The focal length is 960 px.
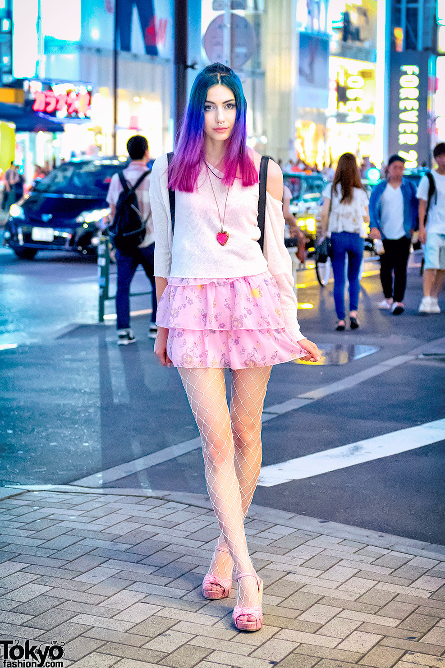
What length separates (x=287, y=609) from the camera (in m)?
3.41

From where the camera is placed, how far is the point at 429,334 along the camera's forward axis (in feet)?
33.5

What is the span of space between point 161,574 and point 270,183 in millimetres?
1554

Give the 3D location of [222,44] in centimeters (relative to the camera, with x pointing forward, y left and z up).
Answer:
(1270, 0, 382)

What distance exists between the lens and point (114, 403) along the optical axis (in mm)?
7132

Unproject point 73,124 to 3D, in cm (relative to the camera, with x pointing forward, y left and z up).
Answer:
(3875, 599, 842)

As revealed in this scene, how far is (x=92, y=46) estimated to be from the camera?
135 feet

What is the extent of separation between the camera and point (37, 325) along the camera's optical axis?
10999mm

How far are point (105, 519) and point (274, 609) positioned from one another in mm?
1204

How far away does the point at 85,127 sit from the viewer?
4103 cm

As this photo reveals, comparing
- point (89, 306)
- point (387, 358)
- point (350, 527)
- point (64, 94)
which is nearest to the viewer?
point (350, 527)

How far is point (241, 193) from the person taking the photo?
338 centimetres

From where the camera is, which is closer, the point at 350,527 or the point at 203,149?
the point at 203,149

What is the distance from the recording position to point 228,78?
3.39 metres

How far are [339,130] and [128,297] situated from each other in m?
52.8

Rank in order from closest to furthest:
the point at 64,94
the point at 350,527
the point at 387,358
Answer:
the point at 350,527 < the point at 387,358 < the point at 64,94

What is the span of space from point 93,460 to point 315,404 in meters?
2.02

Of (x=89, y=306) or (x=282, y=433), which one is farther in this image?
(x=89, y=306)

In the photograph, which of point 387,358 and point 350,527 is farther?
point 387,358

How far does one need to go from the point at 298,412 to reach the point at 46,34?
37.4 metres

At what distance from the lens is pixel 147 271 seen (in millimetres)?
9508

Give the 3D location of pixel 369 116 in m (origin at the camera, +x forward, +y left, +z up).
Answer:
(64.83, -9.87, 14.67)

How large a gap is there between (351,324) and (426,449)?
480cm
